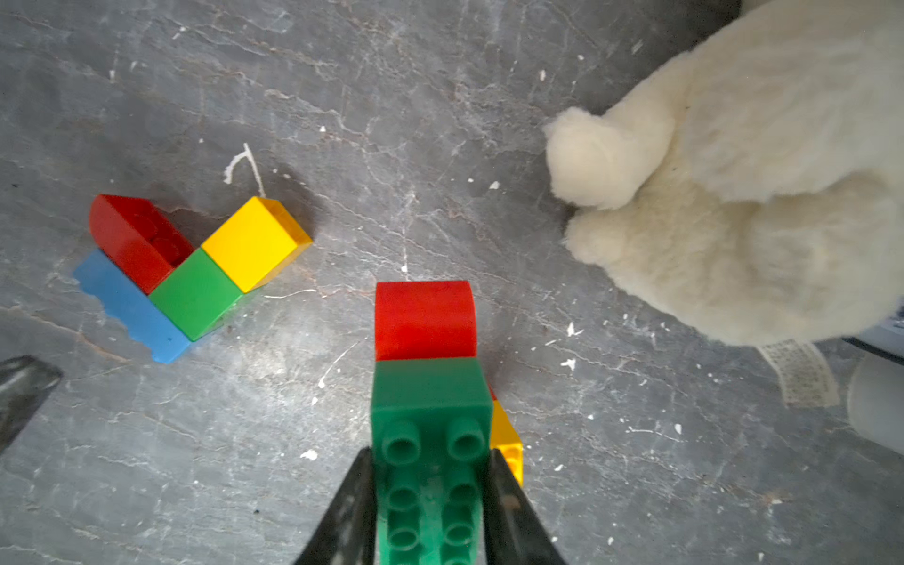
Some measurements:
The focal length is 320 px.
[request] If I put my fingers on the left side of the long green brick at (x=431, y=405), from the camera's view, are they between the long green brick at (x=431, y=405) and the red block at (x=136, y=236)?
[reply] Yes.
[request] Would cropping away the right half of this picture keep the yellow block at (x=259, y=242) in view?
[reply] Yes.
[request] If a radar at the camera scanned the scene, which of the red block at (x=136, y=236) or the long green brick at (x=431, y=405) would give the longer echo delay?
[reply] The red block.
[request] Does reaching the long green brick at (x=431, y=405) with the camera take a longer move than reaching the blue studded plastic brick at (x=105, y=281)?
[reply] No.
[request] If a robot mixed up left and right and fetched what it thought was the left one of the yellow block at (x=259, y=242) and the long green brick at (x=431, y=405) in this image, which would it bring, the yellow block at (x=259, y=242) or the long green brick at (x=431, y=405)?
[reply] The long green brick.
